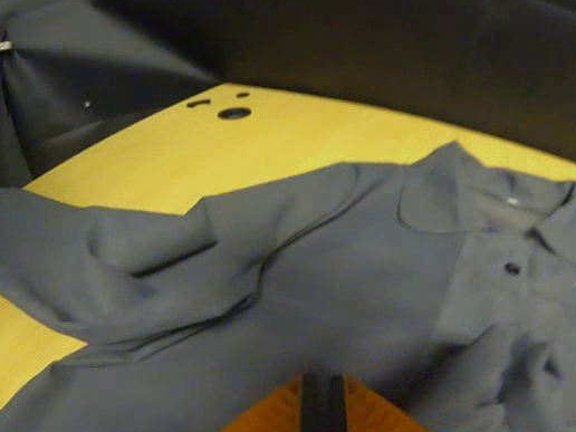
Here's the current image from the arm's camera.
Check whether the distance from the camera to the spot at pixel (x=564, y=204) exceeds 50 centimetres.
Nope
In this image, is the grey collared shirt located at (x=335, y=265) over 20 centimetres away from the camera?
Yep
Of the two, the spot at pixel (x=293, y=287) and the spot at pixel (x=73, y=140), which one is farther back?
That would be the spot at pixel (x=73, y=140).
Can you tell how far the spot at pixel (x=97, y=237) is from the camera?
It's about 27.2 centimetres away.
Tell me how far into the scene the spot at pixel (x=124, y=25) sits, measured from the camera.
Approximately 60.7 centimetres.
